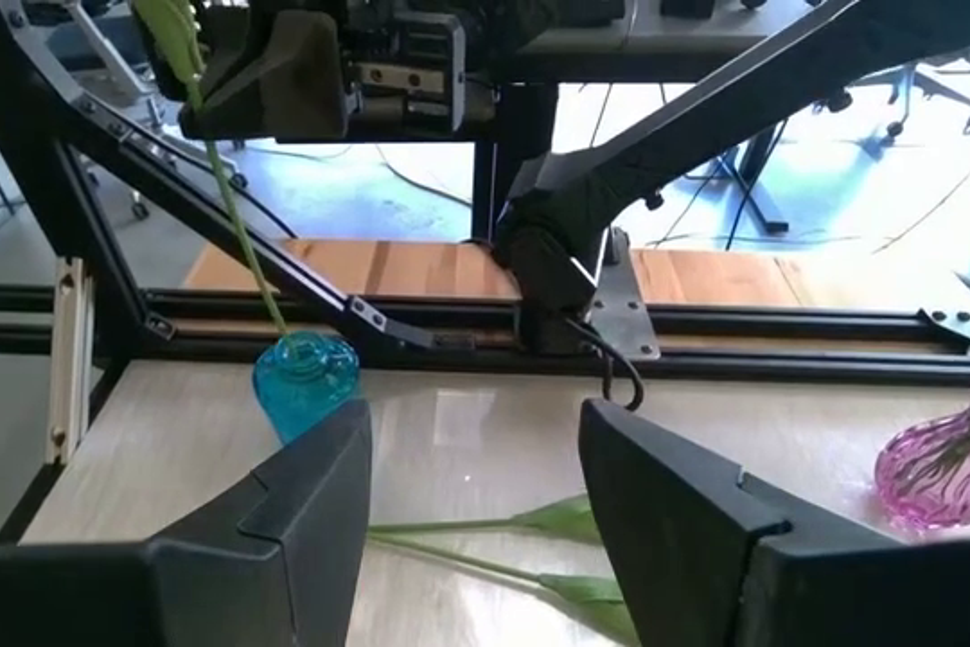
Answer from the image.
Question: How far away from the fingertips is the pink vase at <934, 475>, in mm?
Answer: 392 mm

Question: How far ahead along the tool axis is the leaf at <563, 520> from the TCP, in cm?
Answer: 21.0 cm

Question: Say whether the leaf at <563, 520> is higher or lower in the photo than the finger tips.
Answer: lower

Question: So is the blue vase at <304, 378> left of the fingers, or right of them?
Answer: left

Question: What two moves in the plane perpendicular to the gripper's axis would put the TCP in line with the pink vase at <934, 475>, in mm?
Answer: right by 297 mm; down by 156 mm

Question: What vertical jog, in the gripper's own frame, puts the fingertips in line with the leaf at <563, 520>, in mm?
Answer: down by 195 mm

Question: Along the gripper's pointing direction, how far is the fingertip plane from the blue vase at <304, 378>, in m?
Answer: 0.241 m

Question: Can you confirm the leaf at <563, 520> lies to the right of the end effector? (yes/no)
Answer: yes

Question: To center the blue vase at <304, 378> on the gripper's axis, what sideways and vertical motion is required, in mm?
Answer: left by 94 mm; down by 109 mm

